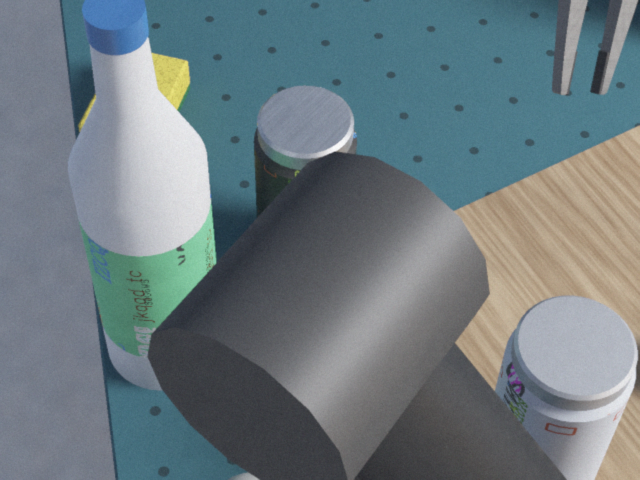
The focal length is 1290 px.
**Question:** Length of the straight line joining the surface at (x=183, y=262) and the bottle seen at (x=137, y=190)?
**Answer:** ~2.8 inches

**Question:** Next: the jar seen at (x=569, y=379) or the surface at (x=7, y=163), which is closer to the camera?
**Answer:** the jar seen at (x=569, y=379)

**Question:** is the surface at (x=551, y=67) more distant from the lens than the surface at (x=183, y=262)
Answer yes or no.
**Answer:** yes

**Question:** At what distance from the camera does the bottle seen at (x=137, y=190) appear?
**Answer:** ~26.6 inches

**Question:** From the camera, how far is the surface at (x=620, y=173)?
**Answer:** ~37.2 inches

